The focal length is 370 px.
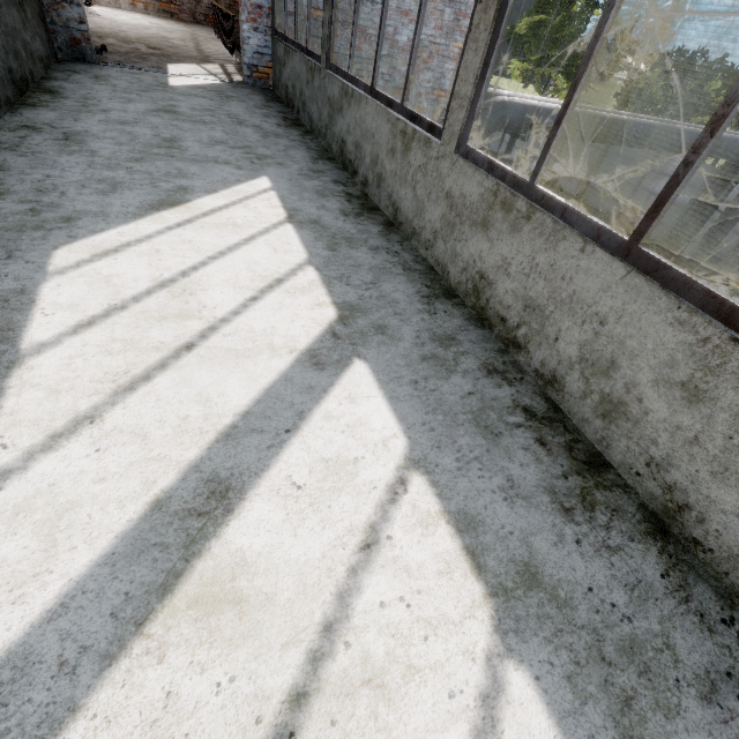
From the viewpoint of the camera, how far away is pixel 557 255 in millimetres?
1988

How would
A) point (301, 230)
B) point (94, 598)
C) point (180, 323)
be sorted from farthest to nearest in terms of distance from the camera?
point (301, 230), point (180, 323), point (94, 598)

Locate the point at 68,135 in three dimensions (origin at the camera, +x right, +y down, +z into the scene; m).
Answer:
(-3.06, -2.38, 3.76)

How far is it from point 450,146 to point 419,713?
3077mm

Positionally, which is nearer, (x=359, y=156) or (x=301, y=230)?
(x=301, y=230)

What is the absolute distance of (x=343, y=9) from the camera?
688 centimetres

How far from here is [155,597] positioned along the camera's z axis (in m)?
1.16

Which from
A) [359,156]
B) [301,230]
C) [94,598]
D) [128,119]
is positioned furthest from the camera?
[128,119]

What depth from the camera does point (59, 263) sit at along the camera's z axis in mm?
2264

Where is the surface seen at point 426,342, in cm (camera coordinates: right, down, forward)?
(36, -17, 233)

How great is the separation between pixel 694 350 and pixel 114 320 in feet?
8.98

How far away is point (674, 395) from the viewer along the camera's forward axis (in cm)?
157

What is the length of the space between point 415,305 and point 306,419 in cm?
127

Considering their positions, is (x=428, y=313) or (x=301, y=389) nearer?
(x=301, y=389)

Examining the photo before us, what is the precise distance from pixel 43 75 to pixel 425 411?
23.9 feet

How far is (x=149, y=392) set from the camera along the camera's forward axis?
1.71 m

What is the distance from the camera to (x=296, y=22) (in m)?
5.48

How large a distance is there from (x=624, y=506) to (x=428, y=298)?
1697 mm

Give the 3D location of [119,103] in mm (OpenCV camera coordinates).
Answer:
(-3288, -3500, 4859)

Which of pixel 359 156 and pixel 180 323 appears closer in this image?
pixel 180 323

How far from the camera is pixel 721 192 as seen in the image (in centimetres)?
1288

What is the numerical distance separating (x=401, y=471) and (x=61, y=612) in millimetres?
1214

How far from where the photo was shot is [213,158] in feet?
13.1
